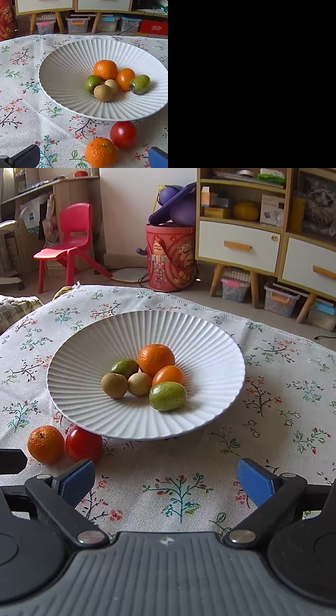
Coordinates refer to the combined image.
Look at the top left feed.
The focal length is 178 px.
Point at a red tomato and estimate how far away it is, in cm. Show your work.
Position in the image: (123, 134)
Edge pixels: (109, 135), (137, 135)
Apparent size = 137 − 109 = 28 px
True size ≈ 3.4 cm
Depth = focal length × true size / apparent size = 178 × 3.4 / 28 = 21.6 cm
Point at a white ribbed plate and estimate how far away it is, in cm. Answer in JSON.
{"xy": [62, 72], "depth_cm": 28.2}
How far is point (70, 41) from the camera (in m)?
0.40
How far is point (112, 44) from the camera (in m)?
0.34
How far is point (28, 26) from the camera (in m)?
1.16
